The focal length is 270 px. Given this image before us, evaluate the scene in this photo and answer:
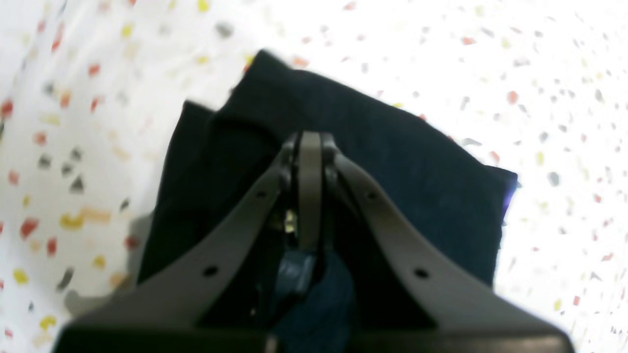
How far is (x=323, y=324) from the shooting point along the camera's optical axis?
18.3 cm

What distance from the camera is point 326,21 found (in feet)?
0.682

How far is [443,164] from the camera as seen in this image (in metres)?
0.203

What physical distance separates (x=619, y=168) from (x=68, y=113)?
47.2cm

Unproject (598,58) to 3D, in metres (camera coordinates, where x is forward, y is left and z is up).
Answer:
(0.264, -0.286, 0.119)

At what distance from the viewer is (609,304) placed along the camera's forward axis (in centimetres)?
25.4

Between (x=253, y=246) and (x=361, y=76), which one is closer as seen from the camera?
(x=253, y=246)

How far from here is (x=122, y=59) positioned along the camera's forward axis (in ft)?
0.578

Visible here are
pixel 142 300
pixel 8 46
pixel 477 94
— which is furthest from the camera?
pixel 477 94

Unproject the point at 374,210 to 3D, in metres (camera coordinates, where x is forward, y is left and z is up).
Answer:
(0.078, -0.017, -0.010)

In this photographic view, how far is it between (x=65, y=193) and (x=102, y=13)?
0.119 metres

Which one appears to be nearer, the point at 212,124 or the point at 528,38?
the point at 212,124

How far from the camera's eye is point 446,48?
0.748ft

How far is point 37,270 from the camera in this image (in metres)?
0.163

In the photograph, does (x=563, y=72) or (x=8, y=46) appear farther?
(x=563, y=72)

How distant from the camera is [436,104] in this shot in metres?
0.224

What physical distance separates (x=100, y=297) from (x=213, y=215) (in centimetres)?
9.1

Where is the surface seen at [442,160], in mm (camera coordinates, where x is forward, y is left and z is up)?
(203, -97, 13)

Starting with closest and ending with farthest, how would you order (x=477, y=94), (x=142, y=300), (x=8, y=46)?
(x=142, y=300), (x=8, y=46), (x=477, y=94)

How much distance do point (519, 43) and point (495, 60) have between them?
33 millimetres

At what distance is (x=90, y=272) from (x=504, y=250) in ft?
1.025

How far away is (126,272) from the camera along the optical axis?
17.4 cm

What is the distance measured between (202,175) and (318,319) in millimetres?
123
